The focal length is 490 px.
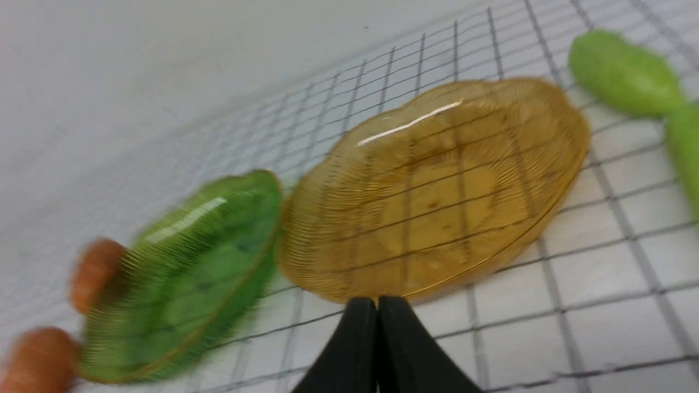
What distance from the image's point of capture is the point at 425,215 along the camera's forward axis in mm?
389

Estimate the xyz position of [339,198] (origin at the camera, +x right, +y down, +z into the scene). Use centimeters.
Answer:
(-1.9, -0.7, 45.4)

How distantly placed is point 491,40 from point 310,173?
30.0cm

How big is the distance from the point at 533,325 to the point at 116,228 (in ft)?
1.94

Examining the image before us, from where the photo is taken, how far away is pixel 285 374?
33.7 centimetres

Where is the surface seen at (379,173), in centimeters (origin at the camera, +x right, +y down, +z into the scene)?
(1.8, -3.0, 46.4)

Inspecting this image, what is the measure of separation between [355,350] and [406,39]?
706 mm

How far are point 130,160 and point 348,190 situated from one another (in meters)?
0.60

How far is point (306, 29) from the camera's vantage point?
0.77 meters

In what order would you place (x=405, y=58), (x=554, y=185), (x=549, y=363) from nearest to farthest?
1. (x=549, y=363)
2. (x=554, y=185)
3. (x=405, y=58)

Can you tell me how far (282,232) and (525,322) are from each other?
215 mm

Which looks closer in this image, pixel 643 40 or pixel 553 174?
pixel 553 174

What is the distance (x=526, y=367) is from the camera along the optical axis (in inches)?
10.06

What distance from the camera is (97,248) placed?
492 mm

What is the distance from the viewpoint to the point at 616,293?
0.868ft

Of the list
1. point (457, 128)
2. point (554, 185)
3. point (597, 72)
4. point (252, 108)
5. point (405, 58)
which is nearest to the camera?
point (554, 185)

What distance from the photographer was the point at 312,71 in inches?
31.72

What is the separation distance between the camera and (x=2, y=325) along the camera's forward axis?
620 millimetres

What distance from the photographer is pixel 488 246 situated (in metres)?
0.33

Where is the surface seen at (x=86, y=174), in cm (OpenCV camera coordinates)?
(-53.5, -6.1, 97.3)

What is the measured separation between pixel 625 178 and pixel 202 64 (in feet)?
2.30

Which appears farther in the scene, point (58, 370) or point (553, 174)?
point (58, 370)

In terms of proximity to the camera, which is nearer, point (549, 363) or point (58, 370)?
point (549, 363)
